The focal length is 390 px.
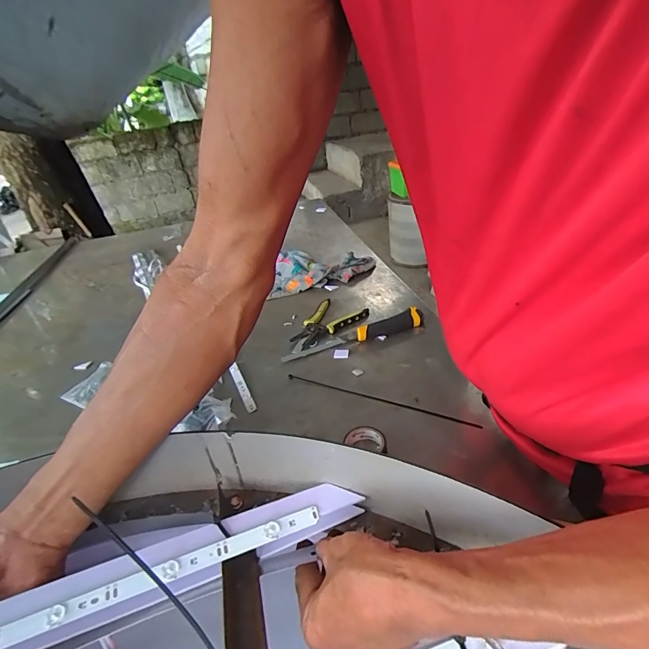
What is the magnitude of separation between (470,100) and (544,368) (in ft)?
0.577

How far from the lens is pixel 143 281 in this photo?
108.3 centimetres

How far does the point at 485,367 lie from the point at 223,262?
234 mm

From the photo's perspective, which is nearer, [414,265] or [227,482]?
[227,482]

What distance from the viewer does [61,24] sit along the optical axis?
1.398 metres

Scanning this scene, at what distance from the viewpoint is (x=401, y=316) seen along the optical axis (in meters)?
0.729

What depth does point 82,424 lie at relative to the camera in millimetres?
311

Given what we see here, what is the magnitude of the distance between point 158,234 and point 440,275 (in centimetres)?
132.3

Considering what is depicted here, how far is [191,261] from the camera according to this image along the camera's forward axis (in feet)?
0.994

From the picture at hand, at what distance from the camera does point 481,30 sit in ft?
0.561

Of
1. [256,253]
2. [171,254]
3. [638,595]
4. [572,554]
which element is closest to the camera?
[638,595]

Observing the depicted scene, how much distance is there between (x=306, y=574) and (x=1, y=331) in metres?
1.009

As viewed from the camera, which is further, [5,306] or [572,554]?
[5,306]

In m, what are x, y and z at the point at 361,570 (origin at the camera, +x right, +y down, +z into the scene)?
(0.022, 0.146, 0.234)

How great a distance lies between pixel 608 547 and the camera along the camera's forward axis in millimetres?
189

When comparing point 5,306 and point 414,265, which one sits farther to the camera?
point 414,265

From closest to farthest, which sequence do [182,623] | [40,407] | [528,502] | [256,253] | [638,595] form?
1. [638,595]
2. [256,253]
3. [182,623]
4. [528,502]
5. [40,407]

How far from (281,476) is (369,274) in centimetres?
66.4

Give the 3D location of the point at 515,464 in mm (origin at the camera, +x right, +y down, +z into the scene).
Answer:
(231, 170, 475)

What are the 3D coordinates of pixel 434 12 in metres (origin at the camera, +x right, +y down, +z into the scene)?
(0.052, -0.147, 0.185)

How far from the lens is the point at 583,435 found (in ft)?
0.957

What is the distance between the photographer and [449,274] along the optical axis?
0.322 metres

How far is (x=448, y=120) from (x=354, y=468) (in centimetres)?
25.6
